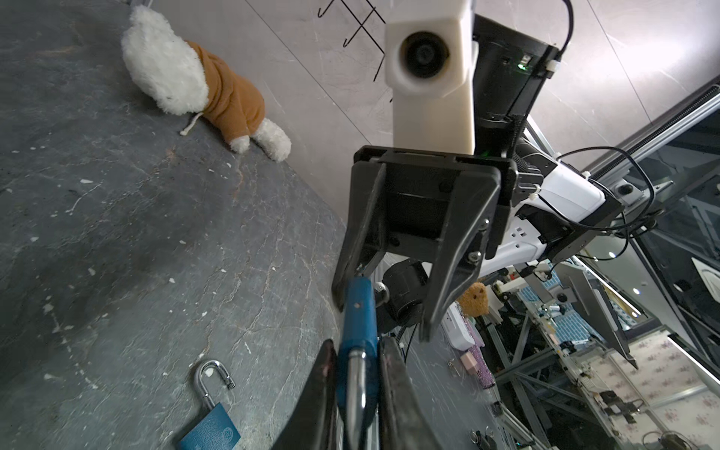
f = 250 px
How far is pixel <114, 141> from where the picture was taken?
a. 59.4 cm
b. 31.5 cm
b
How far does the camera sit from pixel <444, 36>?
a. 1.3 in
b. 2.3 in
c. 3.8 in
c
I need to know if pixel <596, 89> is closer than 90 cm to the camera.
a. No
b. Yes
b
